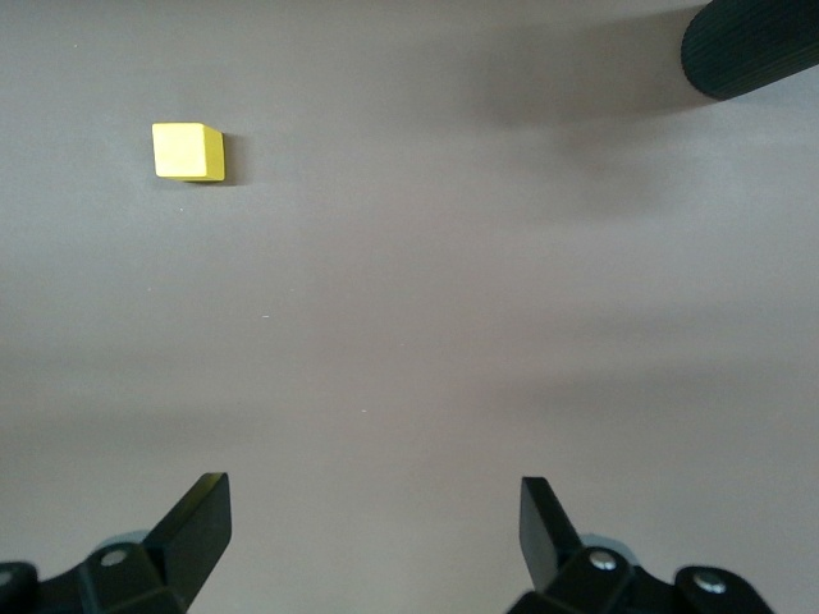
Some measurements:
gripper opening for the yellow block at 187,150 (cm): 6.6
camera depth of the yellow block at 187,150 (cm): 46.7
